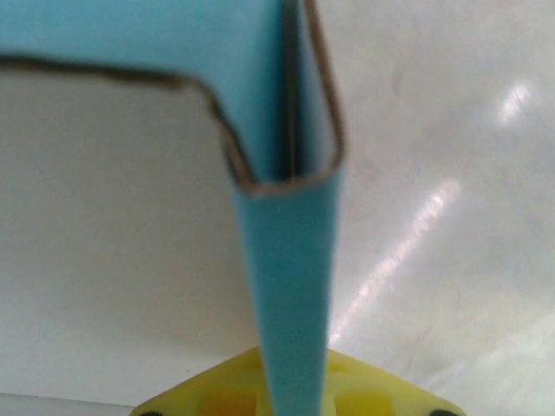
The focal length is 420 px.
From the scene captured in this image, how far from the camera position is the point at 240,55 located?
0.126 metres

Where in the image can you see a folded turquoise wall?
(288, 273)

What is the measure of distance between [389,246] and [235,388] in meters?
0.132

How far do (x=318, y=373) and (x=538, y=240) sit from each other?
0.164 meters

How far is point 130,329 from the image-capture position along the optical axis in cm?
18.8

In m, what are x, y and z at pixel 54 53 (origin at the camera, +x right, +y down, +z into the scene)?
(-0.069, -0.048, 0.128)

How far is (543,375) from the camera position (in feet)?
0.720

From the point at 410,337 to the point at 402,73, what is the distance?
129 mm

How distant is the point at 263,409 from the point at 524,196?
0.166 m

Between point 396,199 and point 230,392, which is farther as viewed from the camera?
point 396,199

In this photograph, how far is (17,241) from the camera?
16.7 cm

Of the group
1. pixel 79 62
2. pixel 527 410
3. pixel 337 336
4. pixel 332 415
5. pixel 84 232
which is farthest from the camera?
pixel 527 410

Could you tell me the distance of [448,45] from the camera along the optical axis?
0.521ft

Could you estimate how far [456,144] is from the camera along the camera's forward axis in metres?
0.173

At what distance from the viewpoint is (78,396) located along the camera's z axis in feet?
0.704

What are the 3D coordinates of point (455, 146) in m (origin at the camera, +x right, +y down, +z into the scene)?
(0.075, -0.026, 0.173)

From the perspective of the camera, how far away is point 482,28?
157mm

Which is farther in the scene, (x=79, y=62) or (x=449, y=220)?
(x=449, y=220)
